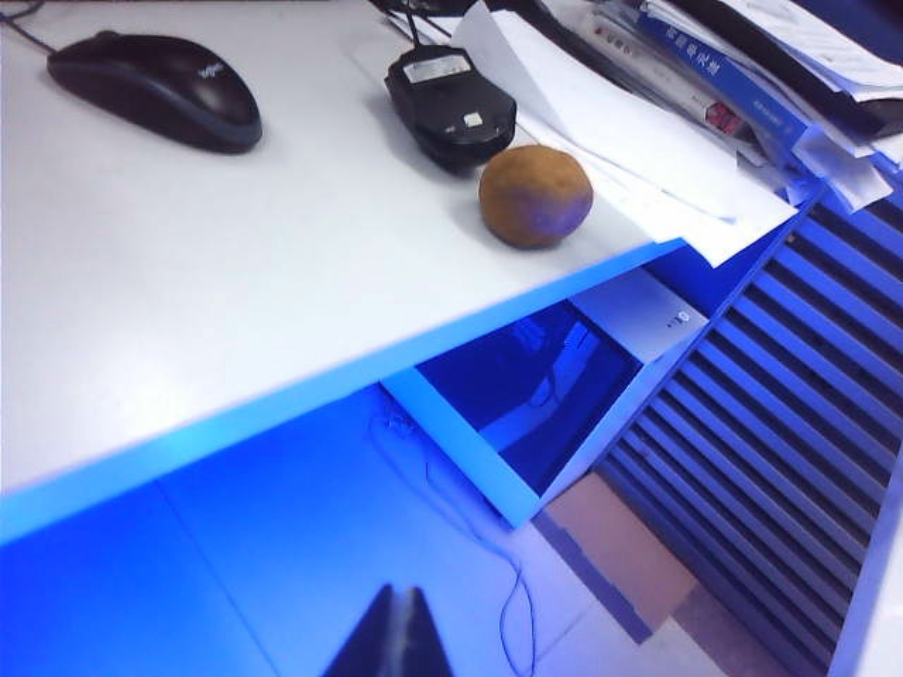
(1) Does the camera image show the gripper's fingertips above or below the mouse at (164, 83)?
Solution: below
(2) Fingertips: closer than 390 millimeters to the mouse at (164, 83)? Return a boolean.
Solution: true
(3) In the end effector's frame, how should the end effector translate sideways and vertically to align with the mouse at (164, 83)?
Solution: left: 143 millimeters / up: 36 millimeters
